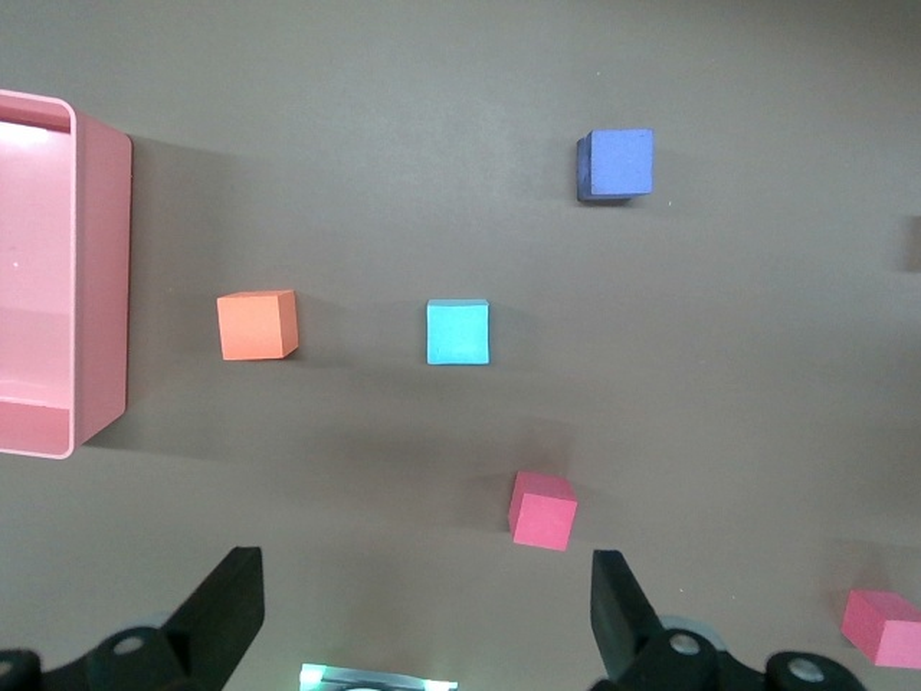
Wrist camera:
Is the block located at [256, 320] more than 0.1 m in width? No
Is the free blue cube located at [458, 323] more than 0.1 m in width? No
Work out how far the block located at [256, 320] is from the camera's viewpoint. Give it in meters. 0.544 m
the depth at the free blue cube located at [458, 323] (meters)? 0.552 m
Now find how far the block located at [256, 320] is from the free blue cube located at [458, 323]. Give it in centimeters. 19.7 cm
